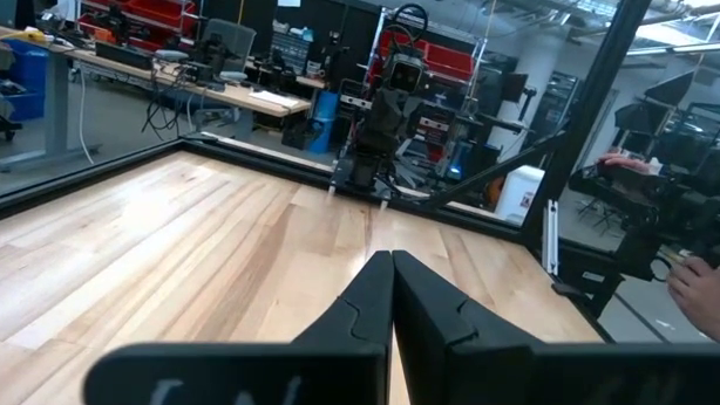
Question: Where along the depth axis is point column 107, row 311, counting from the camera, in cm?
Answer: approx. 31.6 cm

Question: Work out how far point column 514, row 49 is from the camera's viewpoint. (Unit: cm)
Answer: approx. 424.9 cm

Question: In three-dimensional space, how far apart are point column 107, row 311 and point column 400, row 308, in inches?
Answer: approx. 12.8 in

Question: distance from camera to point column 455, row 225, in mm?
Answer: approx. 781 mm

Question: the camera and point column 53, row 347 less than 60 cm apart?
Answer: yes

